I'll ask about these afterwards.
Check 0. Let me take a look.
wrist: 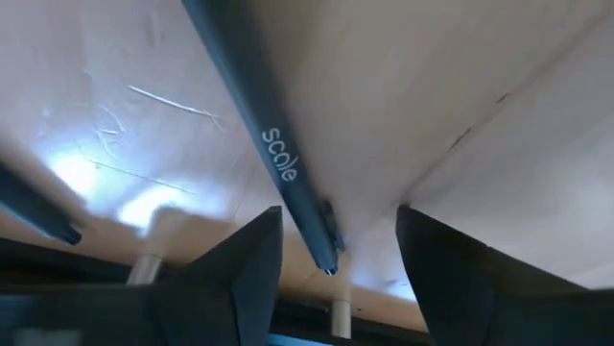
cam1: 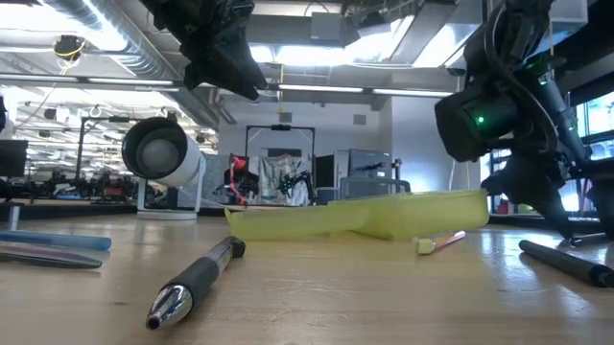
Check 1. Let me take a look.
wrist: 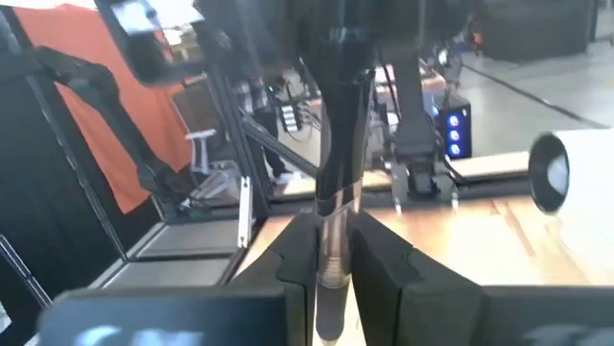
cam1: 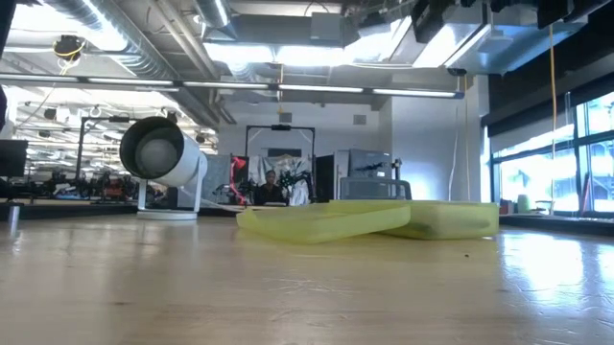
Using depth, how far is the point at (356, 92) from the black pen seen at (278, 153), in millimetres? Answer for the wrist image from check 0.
23 mm.
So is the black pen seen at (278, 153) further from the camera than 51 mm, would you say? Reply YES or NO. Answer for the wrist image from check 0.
YES.
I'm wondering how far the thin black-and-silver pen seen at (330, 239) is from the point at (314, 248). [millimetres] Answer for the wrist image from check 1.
13 mm.
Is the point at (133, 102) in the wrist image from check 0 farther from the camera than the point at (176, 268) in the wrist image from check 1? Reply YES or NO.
NO.
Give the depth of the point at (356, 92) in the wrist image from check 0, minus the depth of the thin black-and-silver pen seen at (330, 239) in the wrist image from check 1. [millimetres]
-23 mm.
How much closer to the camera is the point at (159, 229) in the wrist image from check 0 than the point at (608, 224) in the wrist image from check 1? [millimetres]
262 mm.
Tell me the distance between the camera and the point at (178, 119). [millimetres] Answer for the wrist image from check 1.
2690 mm.
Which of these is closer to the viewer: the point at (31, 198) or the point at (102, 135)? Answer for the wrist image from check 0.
The point at (102, 135).
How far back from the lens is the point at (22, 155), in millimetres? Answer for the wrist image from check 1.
1634 mm.
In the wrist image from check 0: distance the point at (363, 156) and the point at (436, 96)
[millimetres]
23 mm.
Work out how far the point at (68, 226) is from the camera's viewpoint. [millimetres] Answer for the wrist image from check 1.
1848 mm.
